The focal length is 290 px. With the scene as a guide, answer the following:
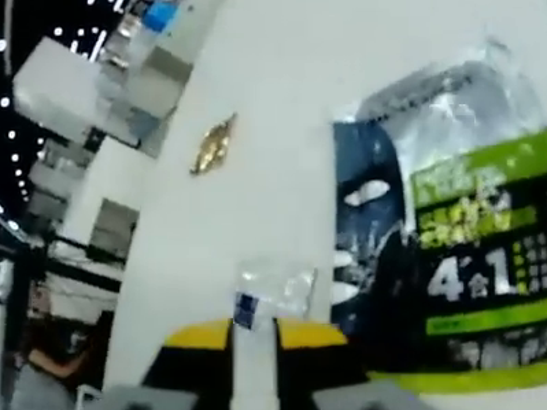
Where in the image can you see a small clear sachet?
[276, 288]

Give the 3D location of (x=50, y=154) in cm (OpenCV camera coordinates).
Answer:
(-404.1, -87.2, 398.8)

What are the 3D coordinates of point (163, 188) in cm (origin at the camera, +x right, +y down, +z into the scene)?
(-15.1, -2.2, 37.6)

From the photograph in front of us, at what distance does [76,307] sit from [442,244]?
5.892ft

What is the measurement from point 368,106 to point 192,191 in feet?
0.677

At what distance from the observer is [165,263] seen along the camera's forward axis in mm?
291

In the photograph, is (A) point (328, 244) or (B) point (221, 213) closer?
(A) point (328, 244)

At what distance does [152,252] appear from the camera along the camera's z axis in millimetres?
326

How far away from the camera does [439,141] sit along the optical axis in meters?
0.119

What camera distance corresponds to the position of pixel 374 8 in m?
0.187

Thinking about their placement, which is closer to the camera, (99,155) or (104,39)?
(99,155)

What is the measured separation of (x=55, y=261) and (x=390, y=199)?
25.75 inches

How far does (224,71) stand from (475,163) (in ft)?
1.210

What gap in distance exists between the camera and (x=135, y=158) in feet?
5.652

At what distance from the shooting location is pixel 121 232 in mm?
1972

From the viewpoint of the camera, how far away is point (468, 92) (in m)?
0.112

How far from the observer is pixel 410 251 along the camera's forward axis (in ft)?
0.371

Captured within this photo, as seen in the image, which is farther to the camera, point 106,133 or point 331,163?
point 106,133
